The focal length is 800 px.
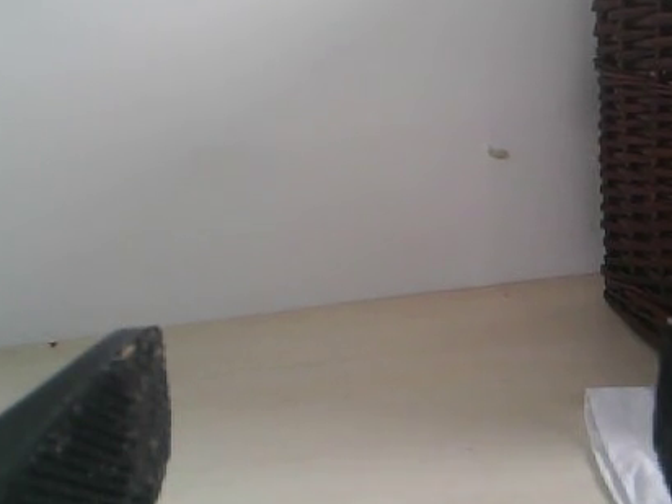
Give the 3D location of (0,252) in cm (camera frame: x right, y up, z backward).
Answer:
(-27.1, 0.2, -68.6)

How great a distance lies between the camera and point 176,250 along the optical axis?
0.691 meters

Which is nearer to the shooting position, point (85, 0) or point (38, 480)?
point (38, 480)

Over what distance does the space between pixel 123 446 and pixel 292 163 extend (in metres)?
0.565

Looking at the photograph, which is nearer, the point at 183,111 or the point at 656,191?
the point at 656,191

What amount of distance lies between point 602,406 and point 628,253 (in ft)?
0.435

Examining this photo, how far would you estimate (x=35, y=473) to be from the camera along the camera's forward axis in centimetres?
8.7

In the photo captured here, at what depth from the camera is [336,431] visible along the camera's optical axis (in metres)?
0.539

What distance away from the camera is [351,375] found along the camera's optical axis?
1.968 feet

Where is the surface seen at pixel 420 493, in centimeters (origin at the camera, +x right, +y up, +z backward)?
(4.9, -13.6, -47.3)

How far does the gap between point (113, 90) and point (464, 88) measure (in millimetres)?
279

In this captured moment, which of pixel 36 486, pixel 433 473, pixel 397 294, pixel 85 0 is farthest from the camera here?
pixel 397 294

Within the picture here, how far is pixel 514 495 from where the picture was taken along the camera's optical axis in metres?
0.461

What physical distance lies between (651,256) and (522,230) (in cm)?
15.4

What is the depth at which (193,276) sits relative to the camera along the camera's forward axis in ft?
2.299

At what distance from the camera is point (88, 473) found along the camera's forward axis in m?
0.100

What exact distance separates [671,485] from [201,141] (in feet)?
1.889

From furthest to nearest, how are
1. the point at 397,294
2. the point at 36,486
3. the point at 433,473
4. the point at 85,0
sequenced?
the point at 397,294, the point at 85,0, the point at 433,473, the point at 36,486

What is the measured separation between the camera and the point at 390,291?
71.4cm

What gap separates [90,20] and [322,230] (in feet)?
0.810

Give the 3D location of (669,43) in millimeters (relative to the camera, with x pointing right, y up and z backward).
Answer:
(207, 129, -476)

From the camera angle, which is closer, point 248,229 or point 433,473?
point 433,473

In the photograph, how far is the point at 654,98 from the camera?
507 mm
